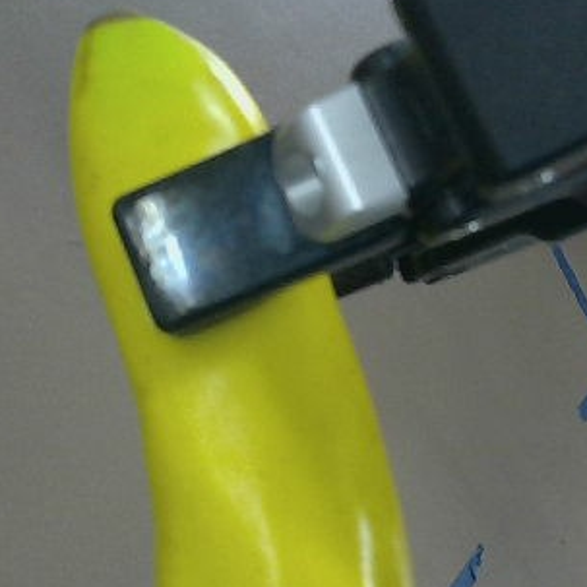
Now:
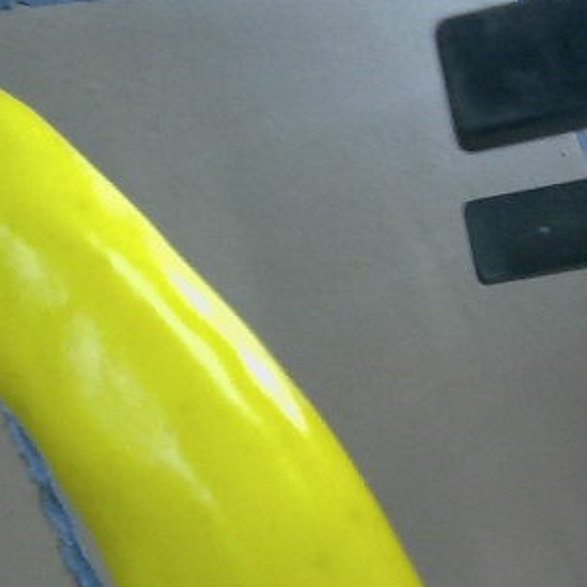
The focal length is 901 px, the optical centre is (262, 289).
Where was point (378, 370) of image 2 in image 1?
hidden
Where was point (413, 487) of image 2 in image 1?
hidden
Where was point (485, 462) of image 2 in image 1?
hidden
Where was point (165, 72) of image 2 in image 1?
out of view
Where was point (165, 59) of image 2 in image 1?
out of view
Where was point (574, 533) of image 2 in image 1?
[430, 374]
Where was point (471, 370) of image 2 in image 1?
hidden
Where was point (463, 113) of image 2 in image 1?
moved
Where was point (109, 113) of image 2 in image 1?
out of view
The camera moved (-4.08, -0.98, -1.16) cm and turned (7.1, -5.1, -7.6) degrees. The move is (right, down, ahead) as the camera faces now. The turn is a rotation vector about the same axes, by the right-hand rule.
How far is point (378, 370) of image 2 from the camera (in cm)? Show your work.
In image 1: hidden, so can't triangulate
Depth by eye ≈ 40.2 cm
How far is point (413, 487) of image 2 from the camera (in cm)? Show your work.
In image 1: hidden, so can't triangulate
Depth by eye ≈ 39.6 cm
